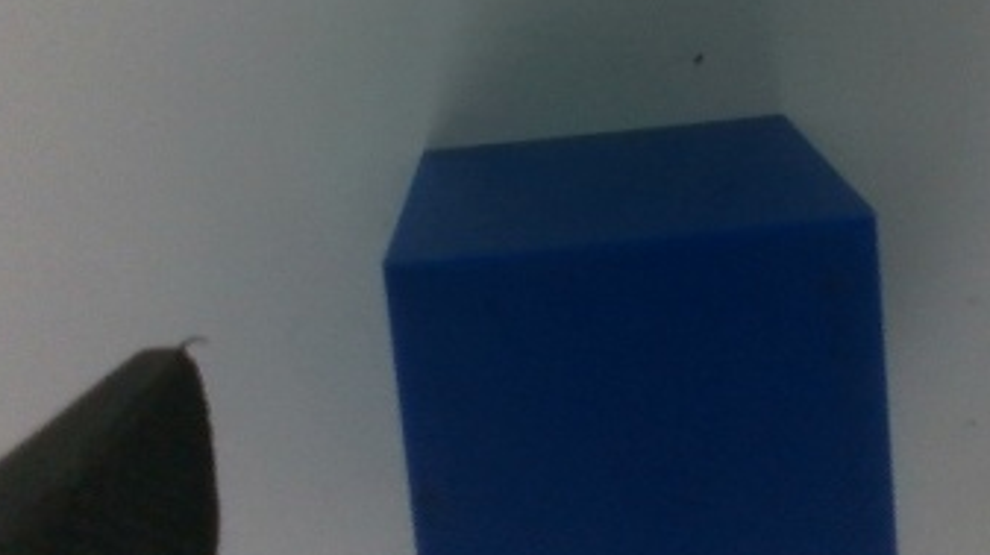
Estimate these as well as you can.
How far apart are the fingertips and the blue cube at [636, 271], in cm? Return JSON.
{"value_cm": 1.8}
